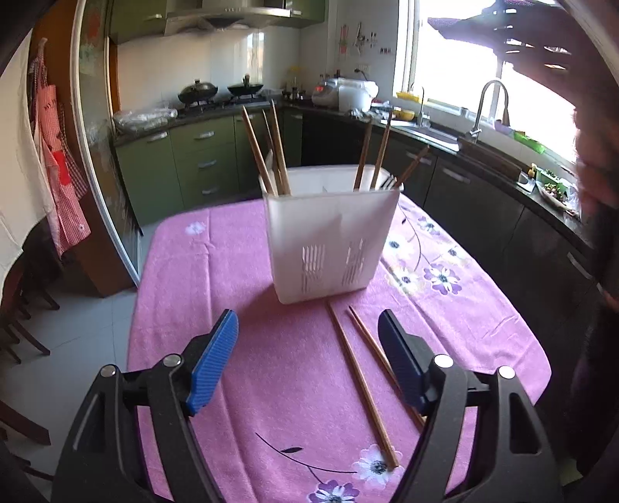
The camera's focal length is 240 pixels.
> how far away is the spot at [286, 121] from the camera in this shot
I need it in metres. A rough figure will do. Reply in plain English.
The range from the camera to the spot at [286, 121] is 1.60 m.
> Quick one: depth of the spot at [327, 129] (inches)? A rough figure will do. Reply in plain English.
From the viewpoint of this photo, the spot at [327, 129] is 51 in away.
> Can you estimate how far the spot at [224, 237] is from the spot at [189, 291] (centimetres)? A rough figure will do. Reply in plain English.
The distance from the spot at [189, 291] to the spot at [224, 237] is 13 cm.
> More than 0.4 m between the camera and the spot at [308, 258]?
No
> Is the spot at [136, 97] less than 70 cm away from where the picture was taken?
No
